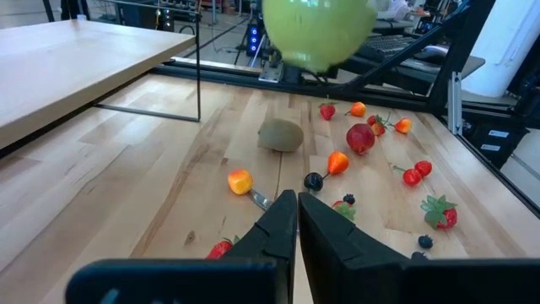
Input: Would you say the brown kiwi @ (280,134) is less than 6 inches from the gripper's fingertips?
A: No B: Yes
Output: A
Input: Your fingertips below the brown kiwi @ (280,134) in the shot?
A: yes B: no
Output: A
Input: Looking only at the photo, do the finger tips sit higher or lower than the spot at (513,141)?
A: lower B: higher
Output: A
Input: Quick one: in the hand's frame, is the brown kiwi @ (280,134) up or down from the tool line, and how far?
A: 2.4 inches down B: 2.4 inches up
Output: A
